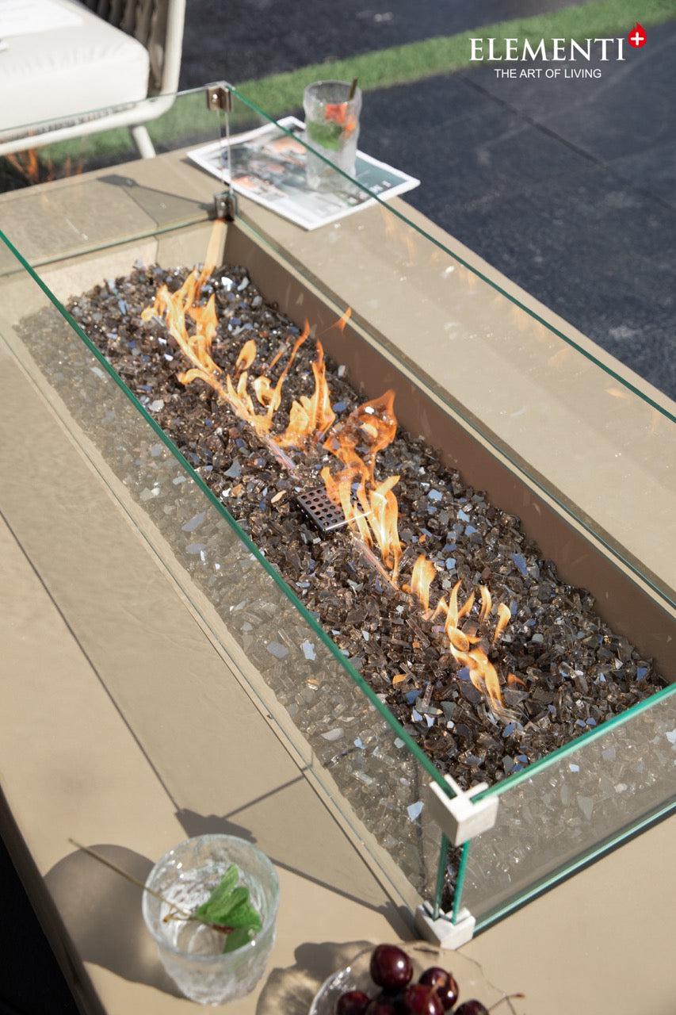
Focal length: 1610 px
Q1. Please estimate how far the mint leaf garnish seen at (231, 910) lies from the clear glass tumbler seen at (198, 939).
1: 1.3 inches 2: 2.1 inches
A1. 1: 1.3 inches

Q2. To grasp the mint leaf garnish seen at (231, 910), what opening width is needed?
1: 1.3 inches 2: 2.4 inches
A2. 1: 1.3 inches

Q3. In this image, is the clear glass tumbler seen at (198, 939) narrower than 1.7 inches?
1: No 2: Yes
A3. 1: No

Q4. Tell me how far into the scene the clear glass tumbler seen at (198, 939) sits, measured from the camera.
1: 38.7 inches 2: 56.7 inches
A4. 1: 38.7 inches

